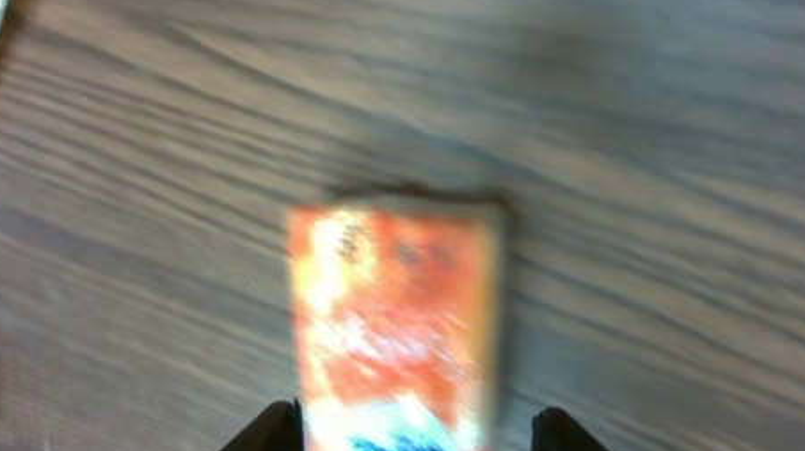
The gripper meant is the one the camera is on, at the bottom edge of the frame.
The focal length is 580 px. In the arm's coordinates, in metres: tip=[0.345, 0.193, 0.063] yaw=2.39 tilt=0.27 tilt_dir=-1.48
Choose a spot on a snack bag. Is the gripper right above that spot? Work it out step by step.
Snack bag: at (395, 258)
Spot straight below the gripper: (461, 326)
Error right in the image ≈ -0.016 m
Error up in the image ≈ 0.016 m
Image right, in the arm's axes = (cos(yaw), sin(yaw)) = (cos(2.39), sin(2.39)) = (-0.731, 0.683)
Image up, in the arm's axes = (-sin(yaw), cos(yaw)) = (-0.683, -0.731)
Move = error right × image right + error up × image up = -0.016 × (-0.731, 0.683) + 0.016 × (-0.683, -0.731) = (0.001, -0.023) m
New position = tip + move = (0.345, 0.193) + (0.001, -0.023) = (0.346, 0.170) m
Distance to move = √(0.001² + (-0.023)²) = 0.023 m
Lined up (within 0.02 m)? 0.023 ≥ 0.02, so no
